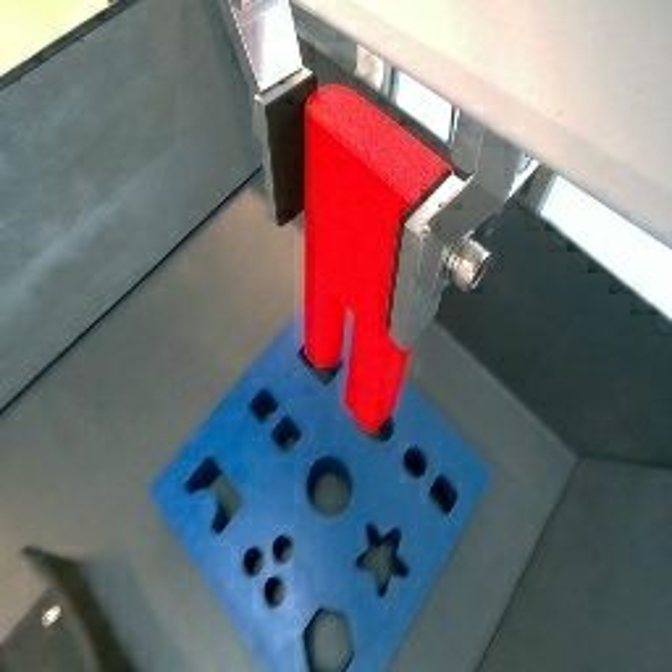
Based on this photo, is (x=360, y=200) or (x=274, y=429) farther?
(x=274, y=429)

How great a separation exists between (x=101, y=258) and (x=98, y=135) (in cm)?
11.1

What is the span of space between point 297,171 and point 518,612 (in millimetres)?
371

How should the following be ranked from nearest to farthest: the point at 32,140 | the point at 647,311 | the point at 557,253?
the point at 647,311 < the point at 557,253 < the point at 32,140

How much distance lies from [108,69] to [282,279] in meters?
0.281

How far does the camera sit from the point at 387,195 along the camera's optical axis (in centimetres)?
11.7

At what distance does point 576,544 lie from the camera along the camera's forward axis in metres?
0.376

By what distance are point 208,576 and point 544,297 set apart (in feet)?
1.194

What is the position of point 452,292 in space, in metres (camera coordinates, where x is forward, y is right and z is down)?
(0.467, 0.142, -0.037)

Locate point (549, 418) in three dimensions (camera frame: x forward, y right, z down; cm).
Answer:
(44.2, 24.0, 6.7)

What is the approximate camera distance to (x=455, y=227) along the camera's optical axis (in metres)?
0.104

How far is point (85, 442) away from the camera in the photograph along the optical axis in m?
0.446

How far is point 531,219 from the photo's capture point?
37.4cm

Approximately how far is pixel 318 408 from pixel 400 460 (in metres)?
0.087

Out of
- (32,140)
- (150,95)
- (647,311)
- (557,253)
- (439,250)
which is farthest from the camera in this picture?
(150,95)

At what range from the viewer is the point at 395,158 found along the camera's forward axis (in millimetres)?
119

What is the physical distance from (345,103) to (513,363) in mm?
380

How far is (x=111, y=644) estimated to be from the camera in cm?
35.9

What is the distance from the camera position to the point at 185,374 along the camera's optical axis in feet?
1.560

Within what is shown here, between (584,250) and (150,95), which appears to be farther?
(150,95)

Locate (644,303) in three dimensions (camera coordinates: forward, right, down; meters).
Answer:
(0.334, 0.260, -0.020)

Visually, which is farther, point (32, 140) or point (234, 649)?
point (32, 140)

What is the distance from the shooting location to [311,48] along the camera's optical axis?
1.538ft
